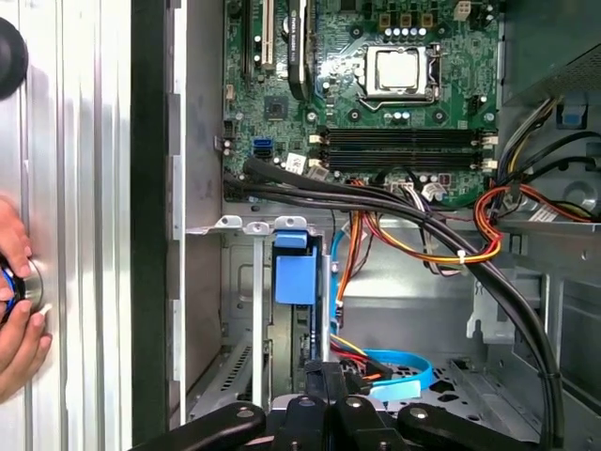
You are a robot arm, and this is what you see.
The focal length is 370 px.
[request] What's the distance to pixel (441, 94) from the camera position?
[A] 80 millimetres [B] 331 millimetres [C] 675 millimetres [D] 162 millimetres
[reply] B
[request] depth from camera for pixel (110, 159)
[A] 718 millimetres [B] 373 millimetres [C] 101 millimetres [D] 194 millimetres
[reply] B
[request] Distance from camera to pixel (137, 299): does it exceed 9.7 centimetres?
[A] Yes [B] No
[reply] A
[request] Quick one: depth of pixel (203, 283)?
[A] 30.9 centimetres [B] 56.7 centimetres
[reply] A
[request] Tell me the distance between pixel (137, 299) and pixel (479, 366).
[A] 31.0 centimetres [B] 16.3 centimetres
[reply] A
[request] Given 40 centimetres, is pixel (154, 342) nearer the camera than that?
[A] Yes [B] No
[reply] A
